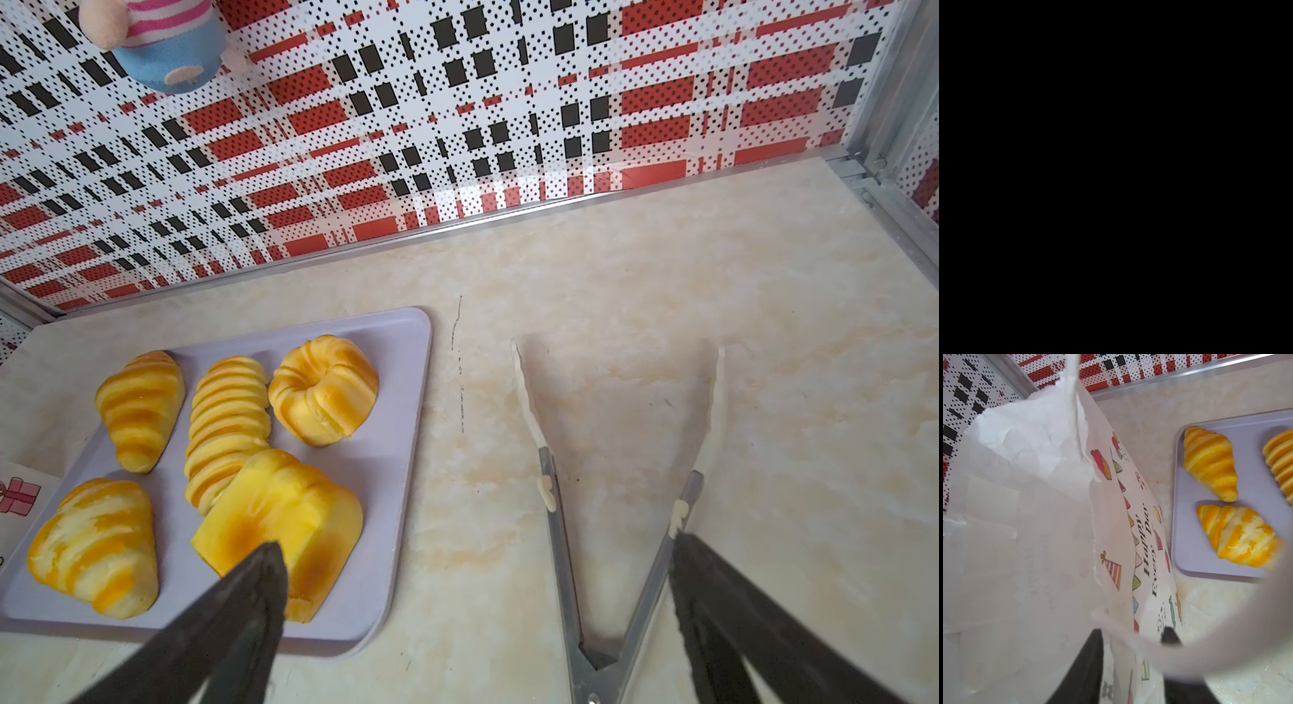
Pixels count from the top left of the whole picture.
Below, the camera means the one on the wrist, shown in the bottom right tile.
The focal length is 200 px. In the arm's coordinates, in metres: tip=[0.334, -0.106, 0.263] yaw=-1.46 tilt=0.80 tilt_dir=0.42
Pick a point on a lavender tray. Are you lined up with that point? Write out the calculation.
Lavender tray: pixel (1184, 548)
Where the gripper would land if it went straight down: (1130, 638)
Error right in the picture ≈ 0.021 m
Error up in the picture ≈ 0.083 m
Picture right, in the arm's axes = (cos(yaw), sin(yaw)) = (cos(-1.46), sin(-1.46)) = (0.111, -0.994)
Picture up, in the arm's axes = (-sin(yaw), cos(yaw)) = (0.994, 0.111)
Move = error right · picture right + error up · picture up = 0.021 · (0.111, -0.994) + 0.083 · (0.994, 0.111) = (0.085, -0.012) m
Goal = tip + move = (0.334, -0.106) + (0.085, -0.012) = (0.419, -0.118) m
Length of the move = √(0.085² + (-0.012)²) = 0.086 m
Lined up (within 0.02 m)? 0.086 ≥ 0.02, so no
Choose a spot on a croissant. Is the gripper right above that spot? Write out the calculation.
Croissant: pixel (1211, 463)
Where the gripper would land if it went straight down: (1130, 638)
Error right in the picture ≈ 0.076 m
Error up in the picture ≈ 0.203 m
Picture right, in the arm's axes = (cos(yaw), sin(yaw)) = (cos(-1.46), sin(-1.46)) = (0.111, -0.994)
Picture up, in the arm's axes = (-sin(yaw), cos(yaw)) = (0.994, 0.111)
Move = error right · picture right + error up · picture up = 0.076 · (0.111, -0.994) + 0.203 · (0.994, 0.111) = (0.210, -0.053) m
Goal = tip + move = (0.334, -0.106) + (0.210, -0.053) = (0.544, -0.159) m
Length of the move = √(0.210² + (-0.053)²) = 0.217 m
Lined up (within 0.02 m)? 0.217 ≥ 0.02, so no
